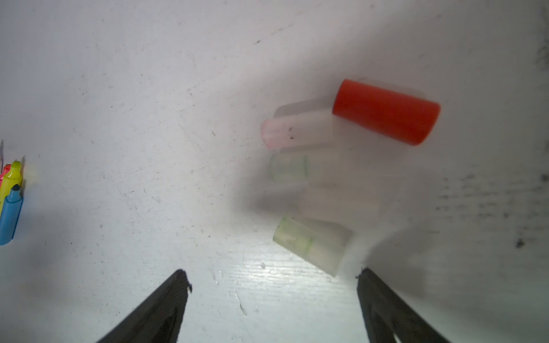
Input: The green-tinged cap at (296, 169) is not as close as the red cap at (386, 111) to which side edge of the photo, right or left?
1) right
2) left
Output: 1) right
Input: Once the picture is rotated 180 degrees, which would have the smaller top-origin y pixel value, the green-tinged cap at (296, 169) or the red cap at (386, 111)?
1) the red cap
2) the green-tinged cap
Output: 2) the green-tinged cap
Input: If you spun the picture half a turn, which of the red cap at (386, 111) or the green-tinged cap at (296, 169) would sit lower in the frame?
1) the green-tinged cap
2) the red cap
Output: 2) the red cap
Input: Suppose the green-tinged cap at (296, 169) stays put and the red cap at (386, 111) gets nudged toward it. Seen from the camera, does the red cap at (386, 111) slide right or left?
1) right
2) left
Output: 2) left
